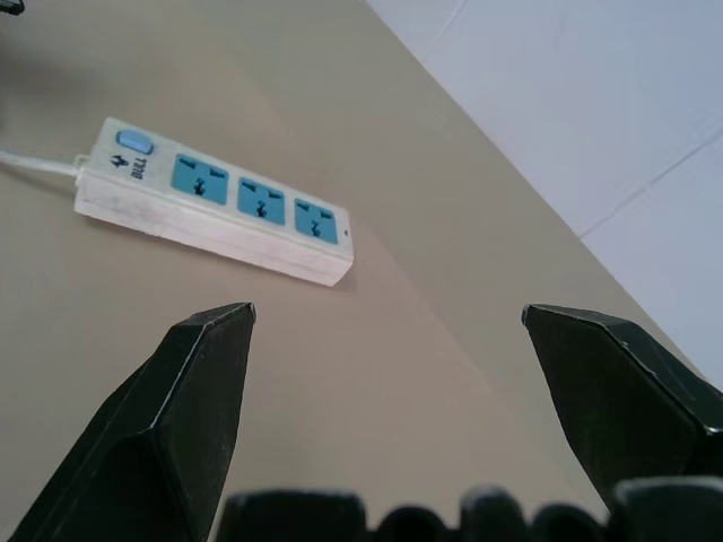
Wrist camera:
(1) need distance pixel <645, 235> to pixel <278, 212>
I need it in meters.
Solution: 0.557
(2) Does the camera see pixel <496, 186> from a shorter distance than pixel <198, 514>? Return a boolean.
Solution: False
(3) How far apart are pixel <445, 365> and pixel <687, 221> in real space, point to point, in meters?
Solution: 0.456
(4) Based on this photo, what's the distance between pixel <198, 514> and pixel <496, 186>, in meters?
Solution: 0.565
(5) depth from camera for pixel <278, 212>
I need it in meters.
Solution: 0.296
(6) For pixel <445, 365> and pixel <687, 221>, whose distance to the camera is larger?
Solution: pixel <687, 221>
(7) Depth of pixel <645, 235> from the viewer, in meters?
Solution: 0.618
